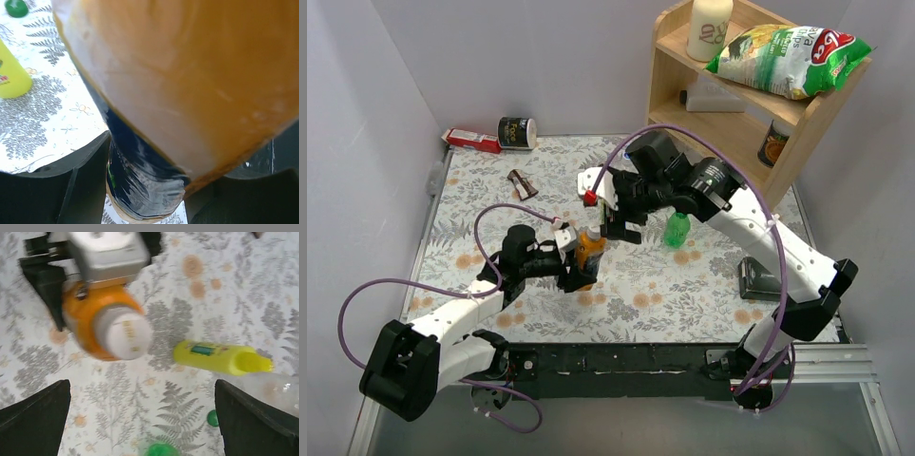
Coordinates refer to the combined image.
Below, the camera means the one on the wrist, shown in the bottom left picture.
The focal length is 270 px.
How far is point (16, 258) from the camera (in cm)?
39.6
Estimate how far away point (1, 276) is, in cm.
39.2
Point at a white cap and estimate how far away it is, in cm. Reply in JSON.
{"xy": [123, 331], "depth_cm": 15.7}
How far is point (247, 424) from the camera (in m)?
0.102
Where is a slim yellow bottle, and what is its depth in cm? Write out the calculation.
Location: (219, 356)
Edges: (221, 372), (224, 344)
Size in the image = √((224 − 221)² + (372 − 344)²) = 28 px
Real size ≈ 3.7 cm
Depth = focal length × real size / size in the image = 270 × 3.7 / 28 = 35.7 cm
